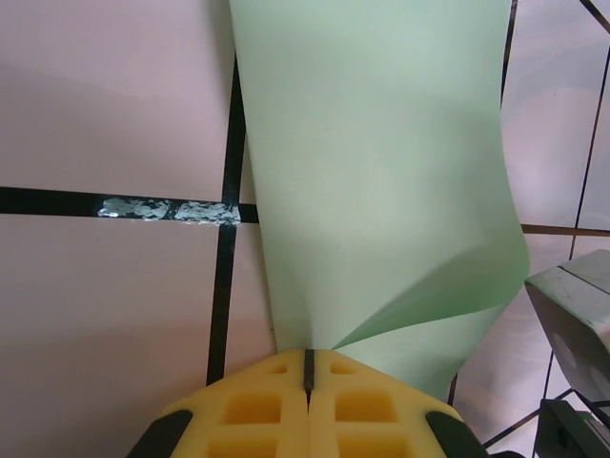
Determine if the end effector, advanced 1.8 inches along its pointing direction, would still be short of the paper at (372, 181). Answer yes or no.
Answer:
no
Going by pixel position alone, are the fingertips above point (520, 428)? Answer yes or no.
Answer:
Yes.
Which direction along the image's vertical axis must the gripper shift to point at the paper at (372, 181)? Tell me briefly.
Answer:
That's a move up.
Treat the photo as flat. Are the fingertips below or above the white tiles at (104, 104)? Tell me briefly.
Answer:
In the photo, the fingertips are below the white tiles at (104, 104).
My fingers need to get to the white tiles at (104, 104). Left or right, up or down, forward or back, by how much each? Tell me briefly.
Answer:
Looks like 1.3 inches left, 2.5 inches up and 0.2 inches back.
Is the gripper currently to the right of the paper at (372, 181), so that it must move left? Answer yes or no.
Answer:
no
